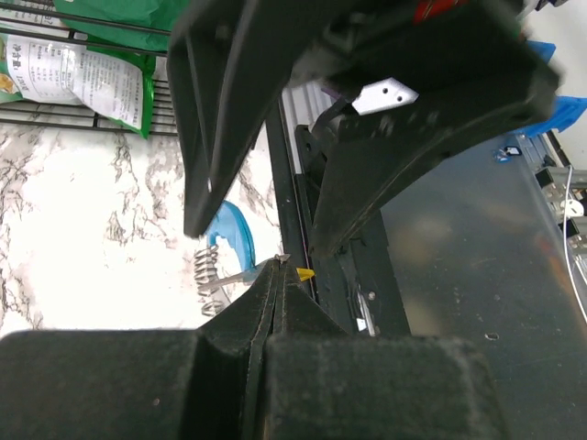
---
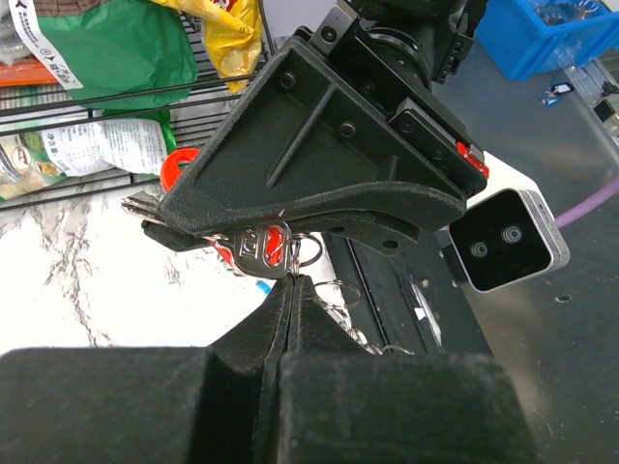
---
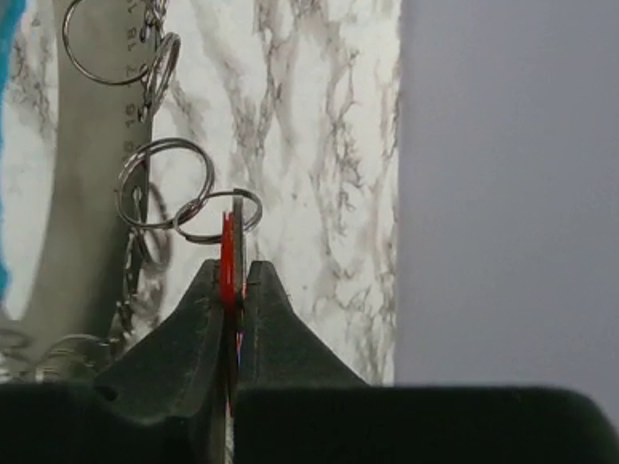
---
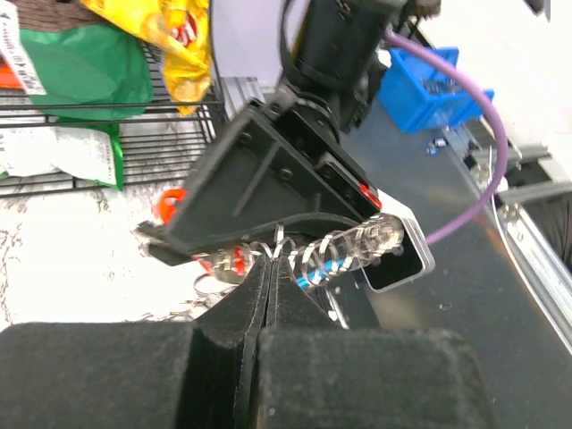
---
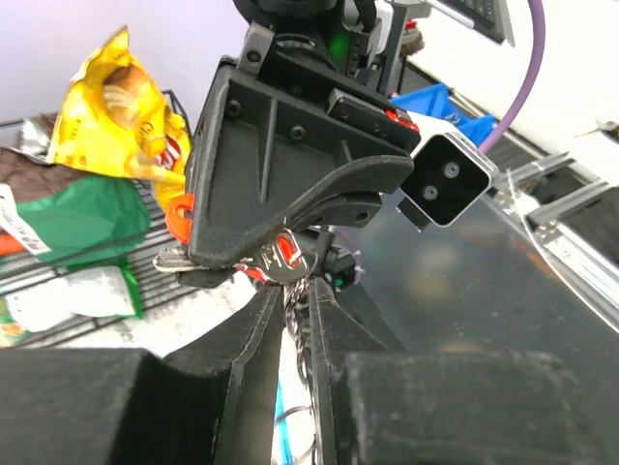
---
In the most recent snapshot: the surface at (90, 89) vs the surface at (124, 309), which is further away the surface at (124, 309)
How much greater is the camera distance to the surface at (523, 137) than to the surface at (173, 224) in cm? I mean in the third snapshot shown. 13.7cm
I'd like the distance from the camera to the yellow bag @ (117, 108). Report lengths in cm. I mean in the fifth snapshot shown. 43.3cm
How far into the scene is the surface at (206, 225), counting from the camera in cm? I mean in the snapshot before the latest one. 14.9cm
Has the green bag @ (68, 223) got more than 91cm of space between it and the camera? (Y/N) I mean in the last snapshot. N
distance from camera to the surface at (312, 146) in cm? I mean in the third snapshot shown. 63.3cm
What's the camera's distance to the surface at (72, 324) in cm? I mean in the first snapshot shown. 37.2cm
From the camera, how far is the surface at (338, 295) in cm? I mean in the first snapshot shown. 47.8cm
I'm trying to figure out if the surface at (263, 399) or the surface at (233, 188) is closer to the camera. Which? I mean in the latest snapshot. the surface at (263, 399)
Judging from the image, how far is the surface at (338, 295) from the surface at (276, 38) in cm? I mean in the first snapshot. 41.3cm
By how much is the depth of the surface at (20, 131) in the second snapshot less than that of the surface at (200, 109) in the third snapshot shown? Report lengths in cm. 11.2cm
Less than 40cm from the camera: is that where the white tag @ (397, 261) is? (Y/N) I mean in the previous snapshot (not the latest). Y
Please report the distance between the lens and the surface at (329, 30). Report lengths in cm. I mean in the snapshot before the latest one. 21.4cm
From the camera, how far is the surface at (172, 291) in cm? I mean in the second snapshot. 48.4cm
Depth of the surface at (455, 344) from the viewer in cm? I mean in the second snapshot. 48.5cm
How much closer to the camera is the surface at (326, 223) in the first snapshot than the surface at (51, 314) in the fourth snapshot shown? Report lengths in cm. 25.1cm
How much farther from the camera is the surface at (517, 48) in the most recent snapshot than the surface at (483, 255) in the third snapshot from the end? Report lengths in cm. 141.6cm
